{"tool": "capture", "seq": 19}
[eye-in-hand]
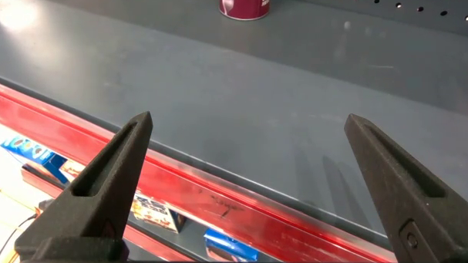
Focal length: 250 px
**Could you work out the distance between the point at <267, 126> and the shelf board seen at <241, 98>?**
4 centimeters

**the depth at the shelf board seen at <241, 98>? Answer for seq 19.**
25 centimeters

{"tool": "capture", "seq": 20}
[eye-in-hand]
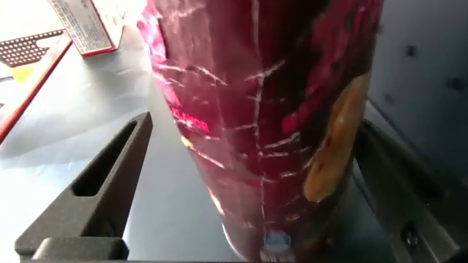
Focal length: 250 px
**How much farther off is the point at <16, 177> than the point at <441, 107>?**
12 centimeters

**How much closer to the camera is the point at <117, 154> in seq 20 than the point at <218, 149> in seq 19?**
12 centimeters

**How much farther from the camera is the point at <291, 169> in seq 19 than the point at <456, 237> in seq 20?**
14 centimeters

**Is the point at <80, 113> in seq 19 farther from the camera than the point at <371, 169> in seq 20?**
Yes

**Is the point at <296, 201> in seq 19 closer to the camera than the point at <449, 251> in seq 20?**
No

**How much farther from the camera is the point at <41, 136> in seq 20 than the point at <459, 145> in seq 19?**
4 centimeters

